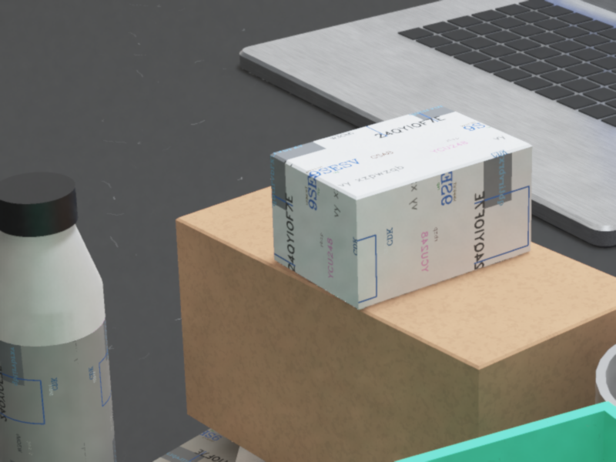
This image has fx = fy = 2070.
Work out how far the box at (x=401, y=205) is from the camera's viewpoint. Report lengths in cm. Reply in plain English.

The depth at the box at (x=401, y=205) is 69.1 centimeters.

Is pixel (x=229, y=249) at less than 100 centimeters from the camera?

Yep.

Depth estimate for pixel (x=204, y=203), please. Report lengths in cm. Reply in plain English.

From the lens, pixel (x=204, y=203) is about 107.0 centimeters away.

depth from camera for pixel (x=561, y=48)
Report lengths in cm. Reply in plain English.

The depth at pixel (x=561, y=48) is 123.7 centimeters.

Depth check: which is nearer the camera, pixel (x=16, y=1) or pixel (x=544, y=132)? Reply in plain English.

Checking pixel (x=16, y=1) against pixel (x=544, y=132), the one with less depth is pixel (x=544, y=132).

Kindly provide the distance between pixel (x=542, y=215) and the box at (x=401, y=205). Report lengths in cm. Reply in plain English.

The vector from pixel (x=542, y=215) to the box at (x=401, y=205) has a length of 35.4 centimeters.

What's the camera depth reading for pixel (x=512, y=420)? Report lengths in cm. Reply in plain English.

The depth at pixel (x=512, y=420) is 67.5 centimeters.

